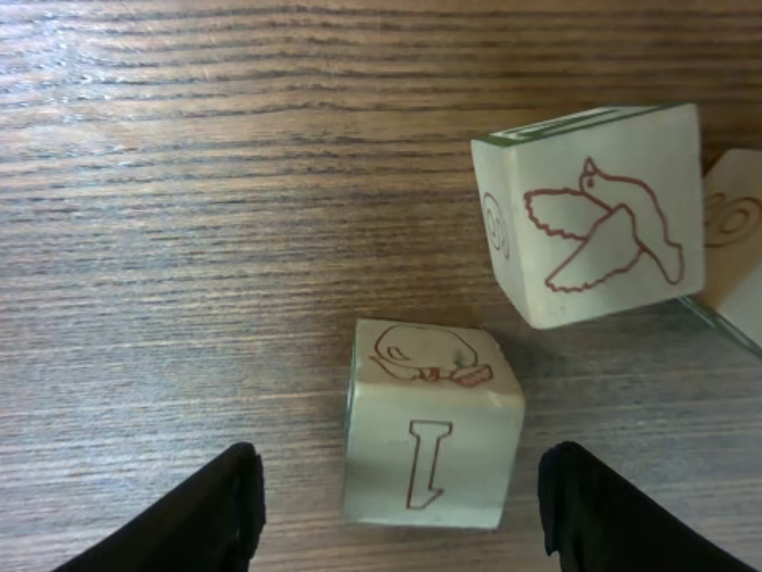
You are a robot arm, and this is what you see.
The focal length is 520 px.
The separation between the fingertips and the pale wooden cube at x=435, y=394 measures 18 millimeters.
